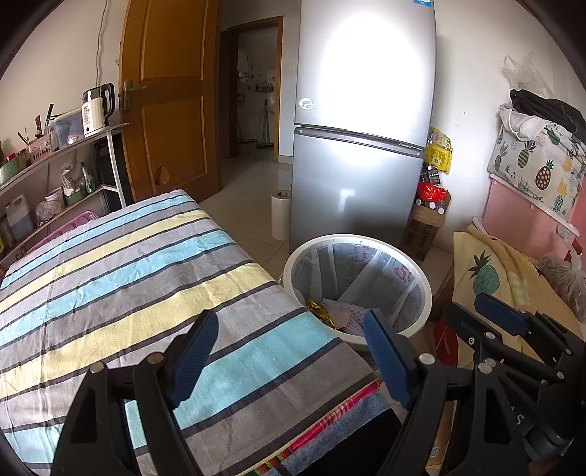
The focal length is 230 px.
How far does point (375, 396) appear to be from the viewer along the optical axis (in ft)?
0.521

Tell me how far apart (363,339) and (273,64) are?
3749 millimetres

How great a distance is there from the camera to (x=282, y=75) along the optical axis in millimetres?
1965

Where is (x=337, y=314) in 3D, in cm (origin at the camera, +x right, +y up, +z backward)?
(9.4, -12.4, -42.5)

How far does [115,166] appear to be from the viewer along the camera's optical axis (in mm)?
795

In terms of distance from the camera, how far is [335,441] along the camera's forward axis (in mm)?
132

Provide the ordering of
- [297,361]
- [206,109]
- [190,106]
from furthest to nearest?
[206,109], [190,106], [297,361]

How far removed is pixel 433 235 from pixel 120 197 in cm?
164.0

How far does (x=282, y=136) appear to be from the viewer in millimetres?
2423

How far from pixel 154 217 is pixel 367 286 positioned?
45.5 centimetres

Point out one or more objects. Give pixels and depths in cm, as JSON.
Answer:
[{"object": "striped tablecloth", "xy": [146, 278], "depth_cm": 25.2}, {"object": "bin", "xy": [421, 282], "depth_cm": 32.6}, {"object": "paper roll", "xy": [280, 216], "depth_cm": 114.4}]

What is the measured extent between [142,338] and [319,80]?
2.706ft

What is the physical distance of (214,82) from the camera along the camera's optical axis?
1.241 m

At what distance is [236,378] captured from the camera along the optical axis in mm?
163

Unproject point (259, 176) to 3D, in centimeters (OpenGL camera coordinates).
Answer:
(-30.8, 75.8, -216.1)

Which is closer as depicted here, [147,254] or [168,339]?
[168,339]

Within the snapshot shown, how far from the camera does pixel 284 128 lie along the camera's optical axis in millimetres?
2354

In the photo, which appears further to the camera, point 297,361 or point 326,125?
point 326,125
